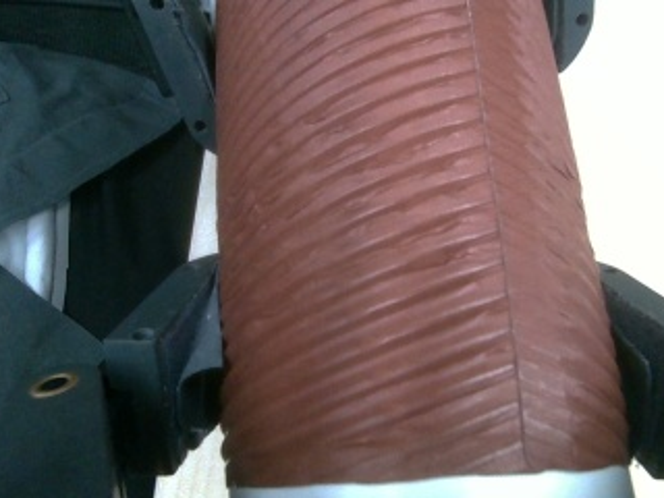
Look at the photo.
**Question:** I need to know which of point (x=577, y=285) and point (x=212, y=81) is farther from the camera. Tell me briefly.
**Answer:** Probably point (x=212, y=81).

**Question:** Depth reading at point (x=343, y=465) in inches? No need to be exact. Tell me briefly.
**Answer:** Roughly 2 inches from the viewpoint.

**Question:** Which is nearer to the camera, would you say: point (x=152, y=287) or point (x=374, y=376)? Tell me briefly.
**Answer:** Going with point (x=374, y=376).

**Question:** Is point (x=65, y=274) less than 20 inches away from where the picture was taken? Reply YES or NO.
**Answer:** YES

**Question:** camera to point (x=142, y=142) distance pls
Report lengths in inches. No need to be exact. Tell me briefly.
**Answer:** Roughly 10 inches.

